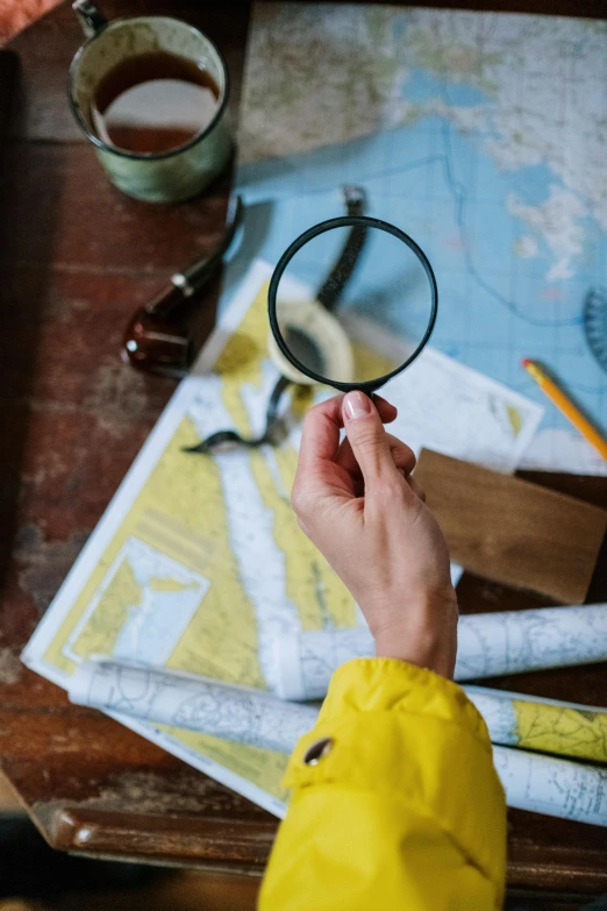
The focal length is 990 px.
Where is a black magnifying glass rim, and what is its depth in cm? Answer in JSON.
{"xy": [314, 234], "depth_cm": 51.6}
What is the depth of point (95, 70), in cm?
60.4
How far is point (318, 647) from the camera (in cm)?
57.7
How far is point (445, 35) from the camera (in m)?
0.651
